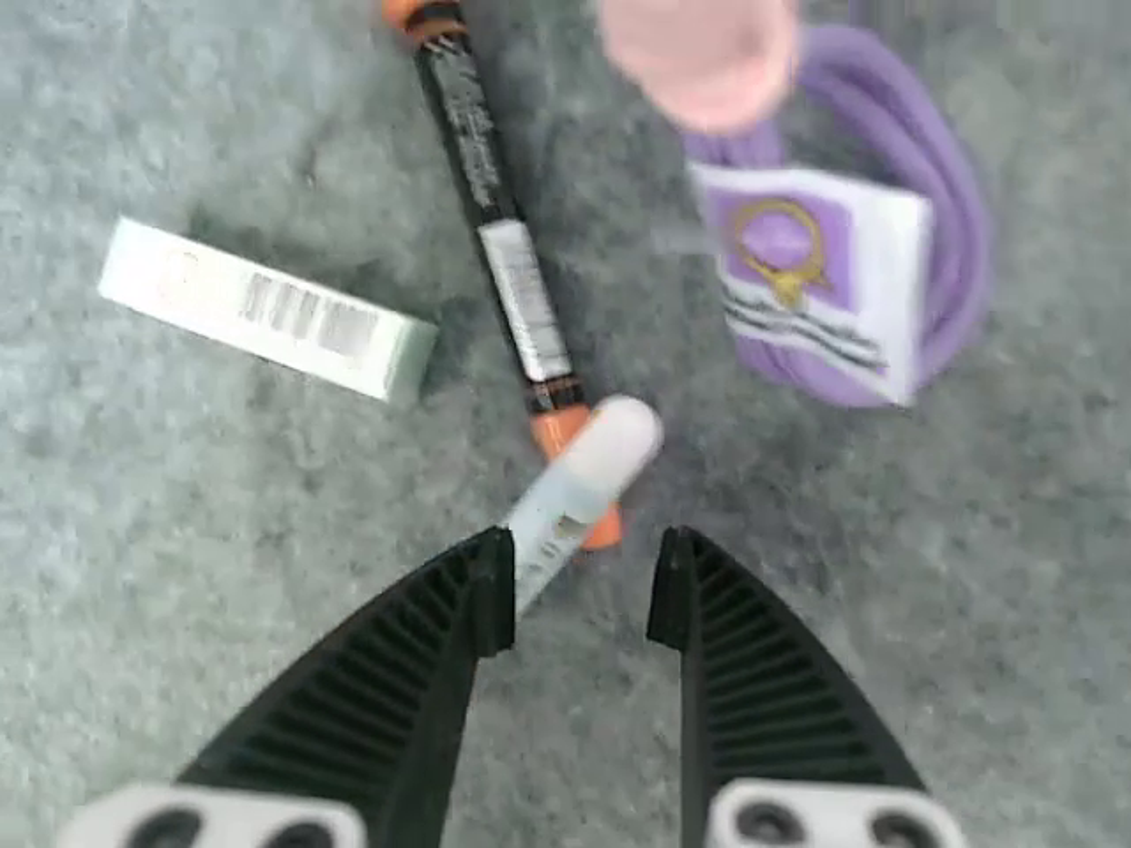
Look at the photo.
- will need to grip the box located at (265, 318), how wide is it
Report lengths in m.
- It measures about 0.016 m.
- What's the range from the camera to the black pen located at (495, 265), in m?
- Approximately 0.143 m.
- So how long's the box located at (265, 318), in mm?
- I'd guess 62 mm.
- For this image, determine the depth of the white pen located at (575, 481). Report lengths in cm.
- About 13.3 cm from the camera.
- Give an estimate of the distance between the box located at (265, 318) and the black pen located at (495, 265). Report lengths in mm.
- Somewhere around 42 mm.
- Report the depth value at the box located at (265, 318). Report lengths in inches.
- Approximately 5.6 in.
